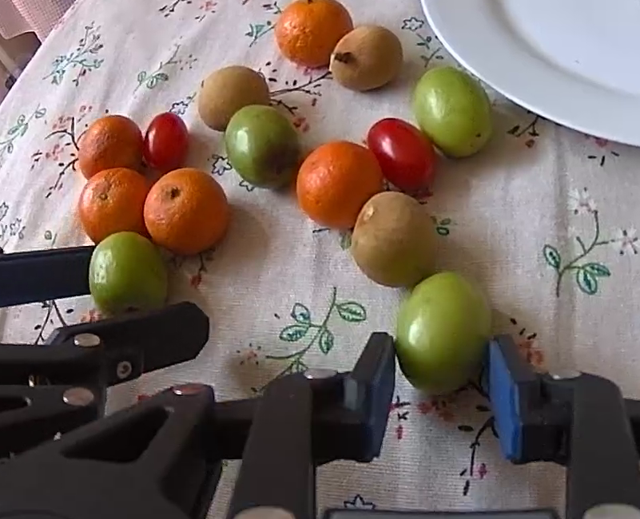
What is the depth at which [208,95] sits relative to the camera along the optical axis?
0.236 metres

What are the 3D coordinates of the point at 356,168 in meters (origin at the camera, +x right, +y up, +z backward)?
(0.012, 0.030, -0.192)

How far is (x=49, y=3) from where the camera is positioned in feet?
1.952

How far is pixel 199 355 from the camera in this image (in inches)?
8.00

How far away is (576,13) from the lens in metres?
0.230

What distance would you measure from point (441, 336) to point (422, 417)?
0.030 metres

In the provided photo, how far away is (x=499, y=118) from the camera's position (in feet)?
0.706

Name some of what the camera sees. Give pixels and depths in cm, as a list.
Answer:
- brown fruit (395, 239): 17.7 cm
- white plate (629, 14): 22.4 cm

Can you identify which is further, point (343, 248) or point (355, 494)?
point (343, 248)

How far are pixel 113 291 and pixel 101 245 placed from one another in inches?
0.71

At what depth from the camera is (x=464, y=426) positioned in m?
0.166

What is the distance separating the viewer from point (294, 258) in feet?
0.690

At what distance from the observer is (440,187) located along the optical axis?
0.678 feet

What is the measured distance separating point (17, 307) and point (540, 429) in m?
0.225

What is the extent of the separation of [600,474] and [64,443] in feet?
0.235

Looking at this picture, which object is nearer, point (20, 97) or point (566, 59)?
point (566, 59)

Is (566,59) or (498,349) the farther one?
(566,59)

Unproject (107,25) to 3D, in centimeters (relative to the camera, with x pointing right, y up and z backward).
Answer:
(-13.3, 13.5, -32.4)
